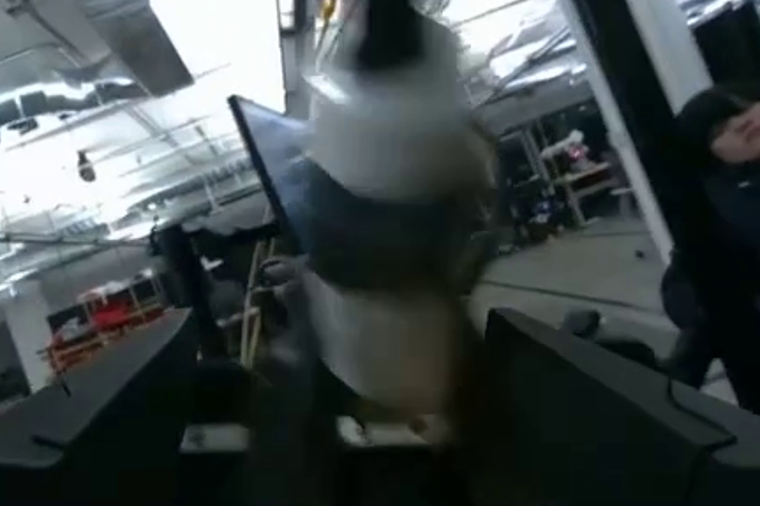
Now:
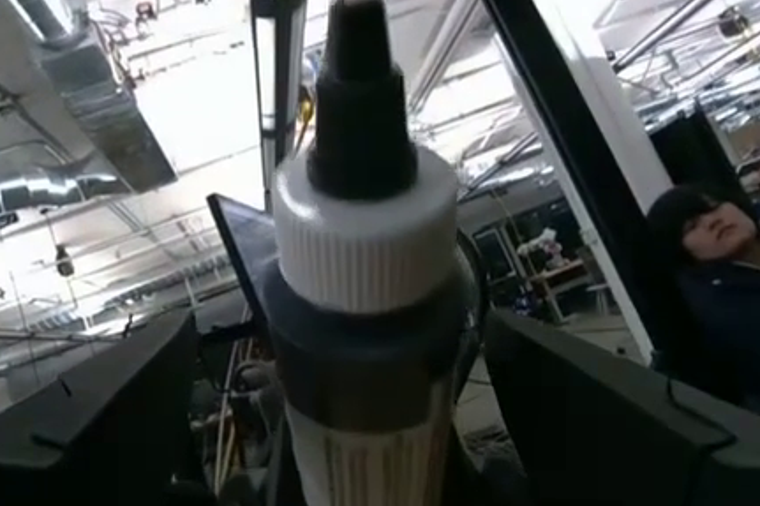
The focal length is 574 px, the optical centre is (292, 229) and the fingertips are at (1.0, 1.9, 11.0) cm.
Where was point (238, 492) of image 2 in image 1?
[267, 371]
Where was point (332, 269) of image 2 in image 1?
[365, 154]
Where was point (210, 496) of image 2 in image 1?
[241, 370]
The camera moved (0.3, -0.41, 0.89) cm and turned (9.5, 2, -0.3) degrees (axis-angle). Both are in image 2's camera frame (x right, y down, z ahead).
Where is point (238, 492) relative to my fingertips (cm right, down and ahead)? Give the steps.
In image 1: (267, 371)
Lens distortion: small, but the parallax is too slight for a reliable depth
Depth ≈ 18.5 cm
Right of the camera = (x - centre x) * depth / focal length = (238 - 292) * 18.5 / 574 = -1.7 cm
Down from the camera = (y - centre y) * depth / focal length = (492 - 229) * 18.5 / 574 = 8.5 cm
From the fingertips = (right, down, depth) - fingertips = (-1.7, 8.5, 18.5) - (1.0, 1.9, 11.0) = (-2.7, 6.6, 7.5) cm
Between the fingers? no
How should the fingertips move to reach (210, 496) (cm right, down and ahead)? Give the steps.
In image 1: (241, 370)
Lens distortion: small, but the parallax is too slight for a reliable depth
Depth ≈ 20.8 cm
Right of the camera = (x - centre x) * depth / focal length = (210 - 292) * 20.8 / 574 = -3.0 cm
Down from the camera = (y - centre y) * depth / focal length = (496 - 229) * 20.8 / 574 = 9.7 cm
From the fingertips = (right, down, depth) - fingertips = (-3.0, 9.7, 20.8) - (1.0, 1.9, 11.0) = (-4.0, 7.8, 9.8) cm
Between the fingers? no
